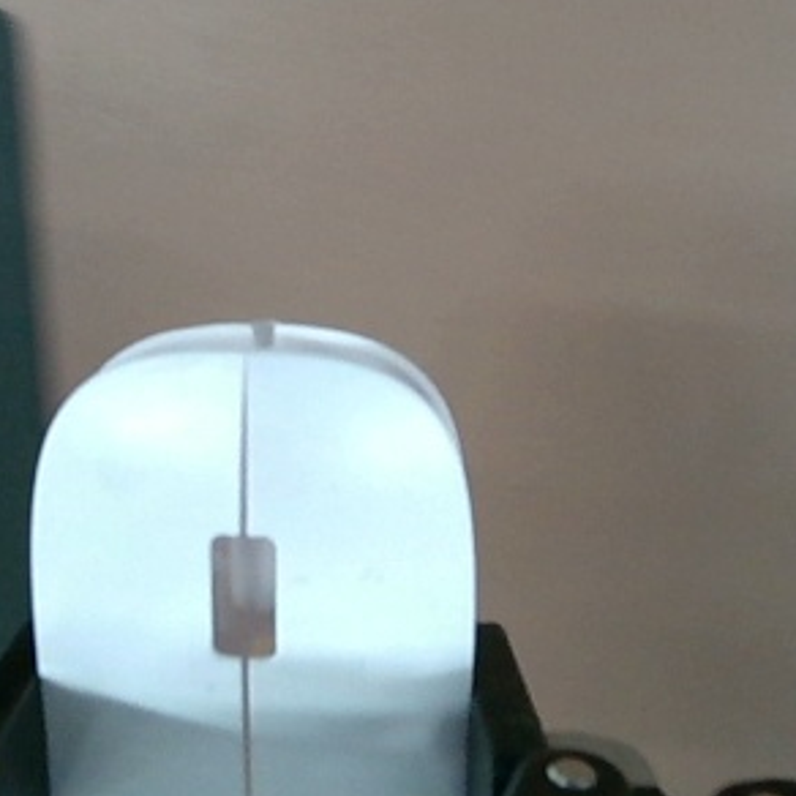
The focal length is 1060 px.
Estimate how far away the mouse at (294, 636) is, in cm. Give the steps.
Physical size ≈ 5.6 cm
Endpoints: (36, 636), (472, 636)
Apparent size = 472 - 36 = 436 px
Distance = focal length · physical size / apparent size = 1060 · 5.6 / 436 = 13.6 cm
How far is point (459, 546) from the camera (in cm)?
13.2
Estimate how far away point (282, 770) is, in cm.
13.8
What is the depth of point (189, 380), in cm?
13.1
